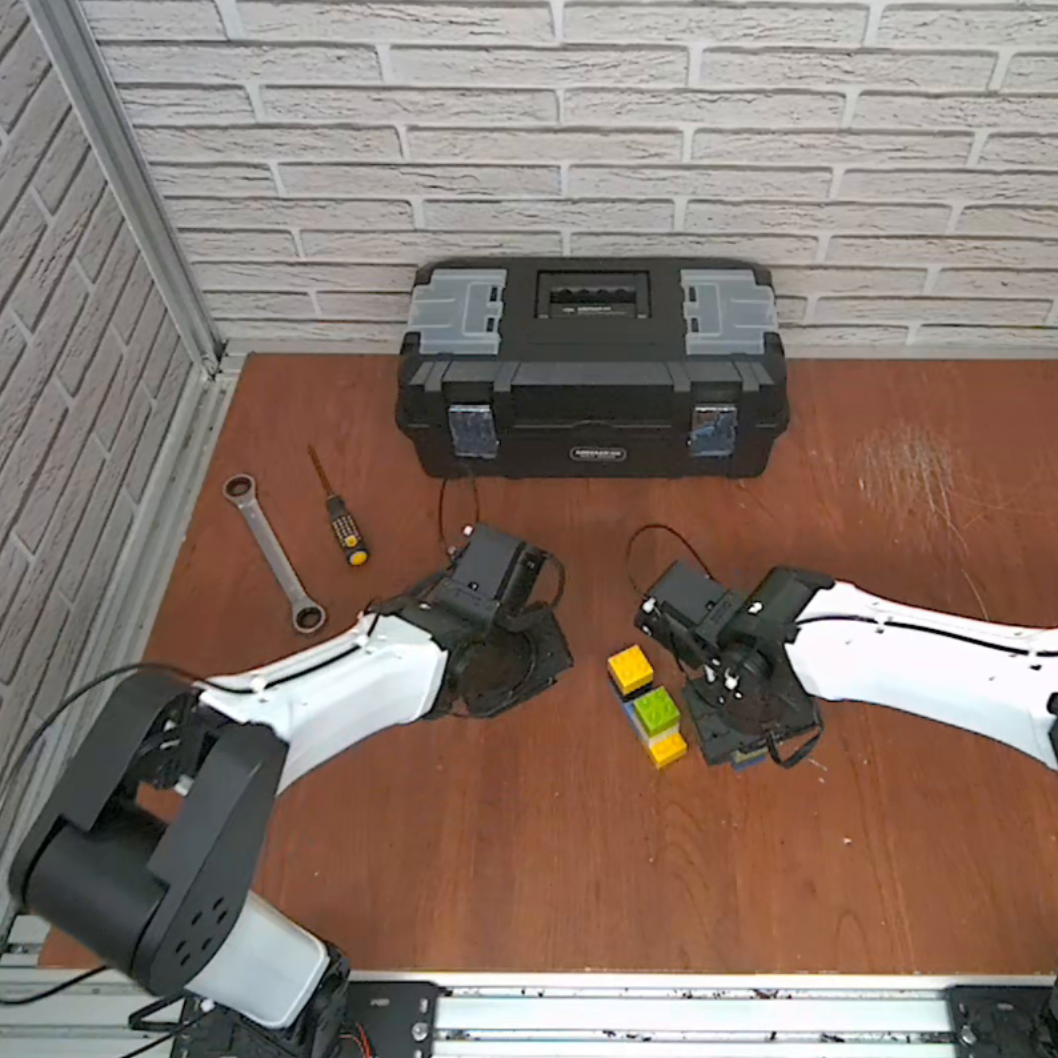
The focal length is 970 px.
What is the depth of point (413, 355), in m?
0.981
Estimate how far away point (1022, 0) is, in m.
0.922
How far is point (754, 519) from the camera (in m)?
1.073
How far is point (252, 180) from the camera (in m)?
1.086
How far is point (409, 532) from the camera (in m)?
1.061
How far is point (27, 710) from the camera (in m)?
0.907
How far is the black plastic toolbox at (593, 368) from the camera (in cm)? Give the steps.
Physical span ≈ 24.3 cm
Opposite edges: (593, 257), (593, 479)
Span in the image = 479 − 257 = 222 px
Distance from the camera = focal length × physical span / span in the image = 970 × 24.3 / 222 = 106.2 cm
